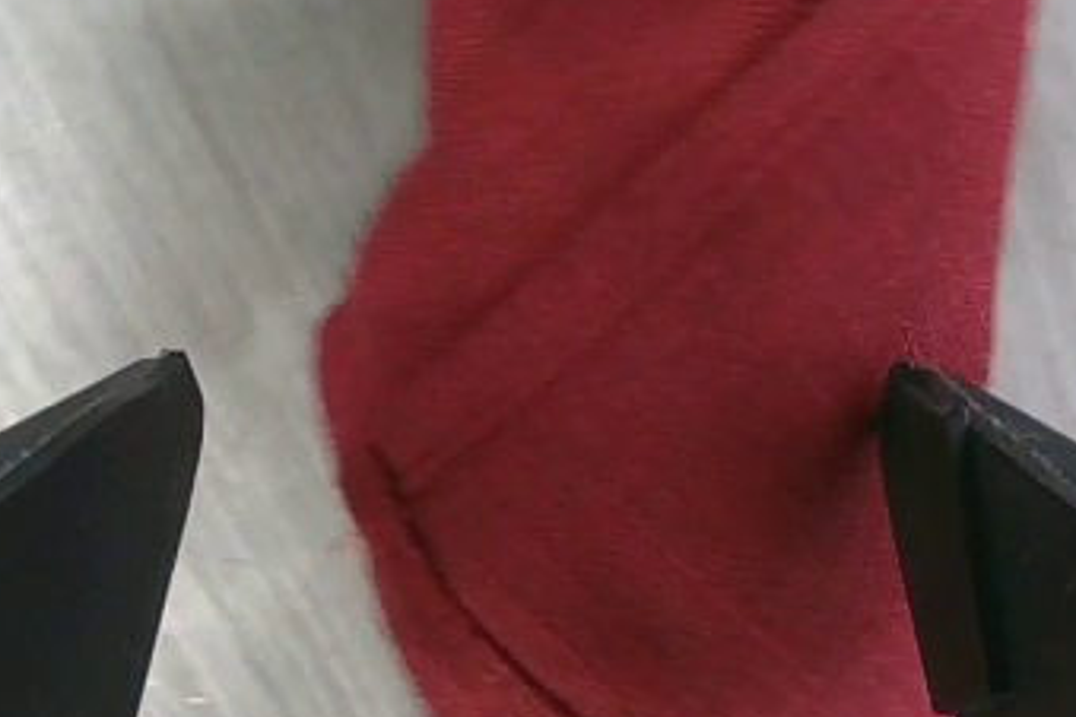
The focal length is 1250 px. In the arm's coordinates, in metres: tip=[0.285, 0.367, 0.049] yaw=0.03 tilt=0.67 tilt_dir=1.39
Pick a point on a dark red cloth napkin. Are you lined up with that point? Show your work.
Dark red cloth napkin: at (703, 188)
Spot straight below the gripper: (540, 402)
Offset right in the image ≈ 0.017 m
Offset up in the image ≈ 0.027 m
Image right, in the arm's axes = (cos(yaw), sin(yaw)) = (cos(0.03), sin(0.03)) = (1.000, 0.030)
Image up, in the arm's axes = (-sin(yaw), cos(yaw)) = (-0.030, 1.000)
Move = offset right × image right + offset up × image up = 0.017 × (1.000, 0.030) + 0.027 × (-0.030, 1.000) = (0.016, 0.028) m
New position = tip + move = (0.285, 0.367) + (0.016, 0.028) = (0.301, 0.395) m
Distance to move = √(0.016² + 0.028²) = 0.032 m
Lined up (within 0.02 m)? 0.032 ≥ 0.02, so no
